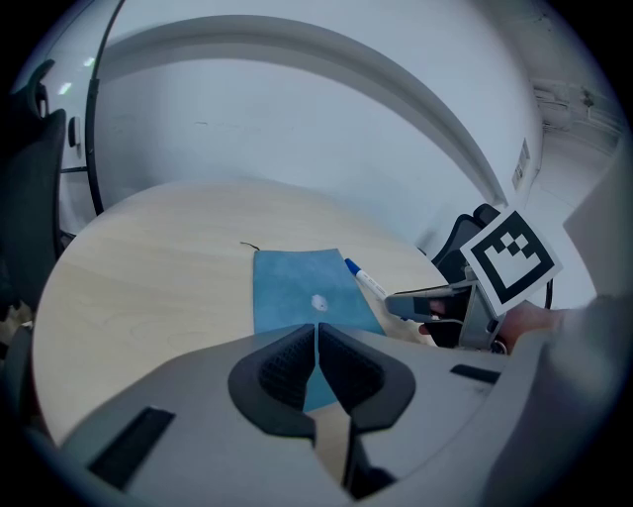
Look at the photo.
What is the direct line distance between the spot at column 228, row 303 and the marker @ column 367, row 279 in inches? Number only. 8.3
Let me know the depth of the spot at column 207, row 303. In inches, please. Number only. 5.8
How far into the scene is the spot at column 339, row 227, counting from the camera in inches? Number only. 17.7
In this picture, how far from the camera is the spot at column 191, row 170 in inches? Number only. 23.6
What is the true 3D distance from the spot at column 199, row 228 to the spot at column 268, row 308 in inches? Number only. 8.9
